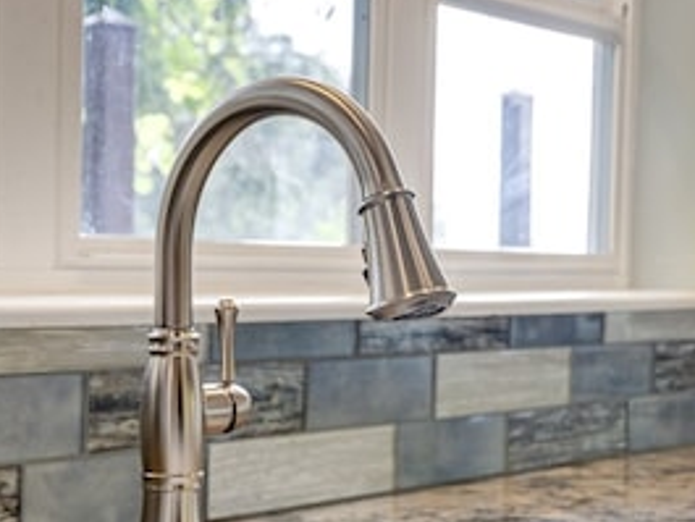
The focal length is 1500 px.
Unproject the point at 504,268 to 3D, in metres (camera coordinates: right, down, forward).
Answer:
(0.23, 0.01, 2.19)

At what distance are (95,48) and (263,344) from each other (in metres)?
0.37

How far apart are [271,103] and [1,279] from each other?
0.44 metres

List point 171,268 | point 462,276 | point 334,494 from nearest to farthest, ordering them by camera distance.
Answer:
point 171,268
point 334,494
point 462,276

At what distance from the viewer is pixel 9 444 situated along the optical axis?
143 cm

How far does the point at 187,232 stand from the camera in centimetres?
130

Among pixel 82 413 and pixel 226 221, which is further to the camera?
pixel 226 221

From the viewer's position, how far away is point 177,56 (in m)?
1.74

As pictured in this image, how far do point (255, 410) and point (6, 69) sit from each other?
1.46ft

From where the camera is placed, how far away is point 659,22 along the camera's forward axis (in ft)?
8.02

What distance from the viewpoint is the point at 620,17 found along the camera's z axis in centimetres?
244

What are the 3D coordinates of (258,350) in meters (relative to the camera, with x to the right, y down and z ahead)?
(-0.10, 0.10, 1.67)

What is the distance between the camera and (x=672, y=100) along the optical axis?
2427 mm

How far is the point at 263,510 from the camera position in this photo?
5.50 ft

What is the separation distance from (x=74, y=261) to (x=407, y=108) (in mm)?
585

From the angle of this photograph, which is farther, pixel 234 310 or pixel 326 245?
pixel 326 245

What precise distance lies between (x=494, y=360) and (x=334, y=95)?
86 centimetres

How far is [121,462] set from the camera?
153 cm

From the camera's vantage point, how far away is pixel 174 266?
1294mm

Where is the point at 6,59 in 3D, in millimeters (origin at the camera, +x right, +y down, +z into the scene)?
(-339, -202, 1544)

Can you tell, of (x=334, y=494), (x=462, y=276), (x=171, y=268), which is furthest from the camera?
(x=462, y=276)

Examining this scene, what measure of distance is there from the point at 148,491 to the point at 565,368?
3.14 feet

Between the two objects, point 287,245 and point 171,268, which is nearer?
point 171,268
